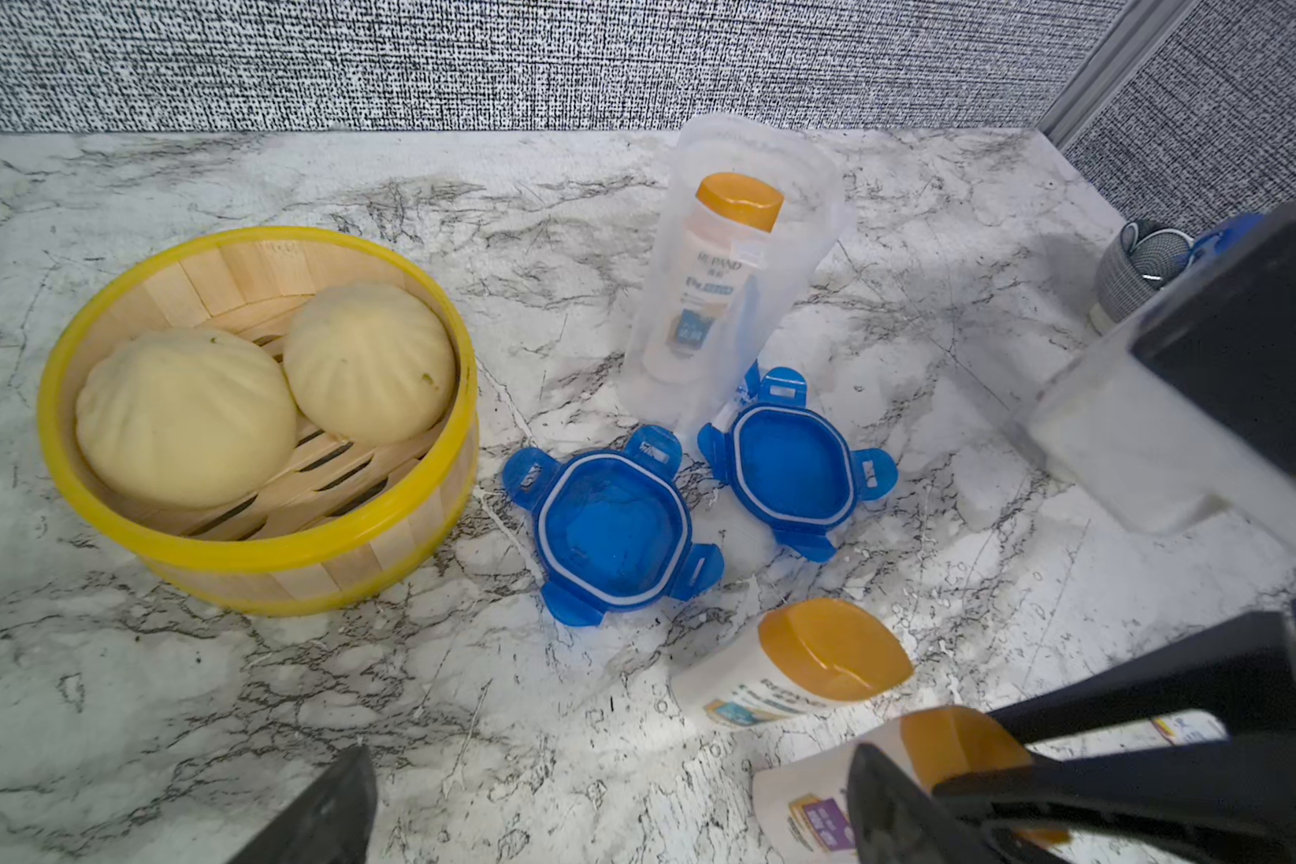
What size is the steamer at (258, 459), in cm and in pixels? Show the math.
Physical size ≈ 16.8 cm
Edges: (258, 227), (258, 615)
Apparent size = 615 - 227 = 388 px
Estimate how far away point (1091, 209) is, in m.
0.551
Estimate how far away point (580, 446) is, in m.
0.306
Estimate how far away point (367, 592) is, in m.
0.239
